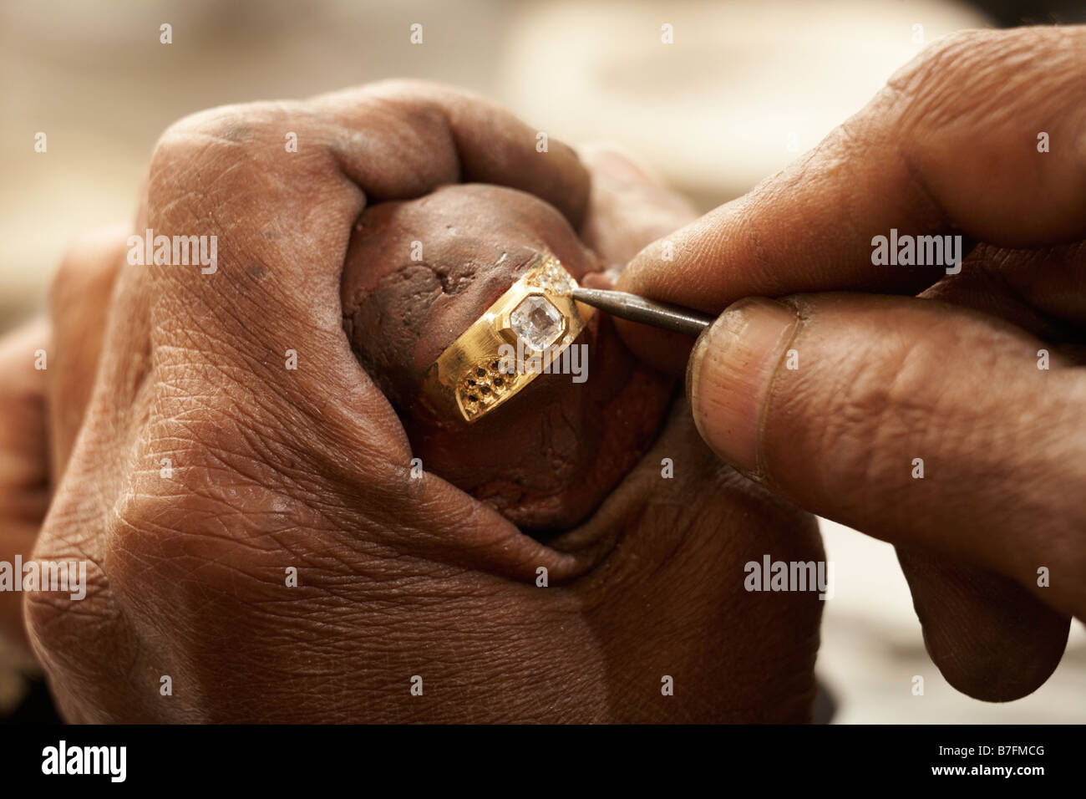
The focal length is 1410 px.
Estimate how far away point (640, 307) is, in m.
0.158
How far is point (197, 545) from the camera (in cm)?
15.2
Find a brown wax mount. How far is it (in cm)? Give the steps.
Position in the image: (445, 302)
Endpoints: (387, 205), (601, 498)
Apparent size = sqrt((601 - 387)^2 + (498 - 205)^2) = 363 px
Actual size: about 4.2 cm
Distance from the camera = focal length * actual size / apparent size = 1410 * 4.2 / 363 = 16.3 cm
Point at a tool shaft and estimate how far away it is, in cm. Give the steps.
Position in the image: (644, 310)
Endpoints: (572, 292), (708, 325)
Apparent size = sqrt((708 - 572)^2 + (325 - 292)^2) = 140 px
Actual size: about 1.6 cm
Distance from the camera = focal length * actual size / apparent size = 1410 * 1.6 / 140 = 16.1 cm
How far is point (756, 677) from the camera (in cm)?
17.7
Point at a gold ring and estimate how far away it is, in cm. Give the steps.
Position in the image: (507, 344)
Endpoints: (438, 412), (575, 282)
Apparent size = sqrt((575 - 438)^2 + (412 - 282)^2) = 189 px
Actual size: about 2.1 cm
Distance from the camera = focal length * actual size / apparent size = 1410 * 2.1 / 189 = 15.7 cm
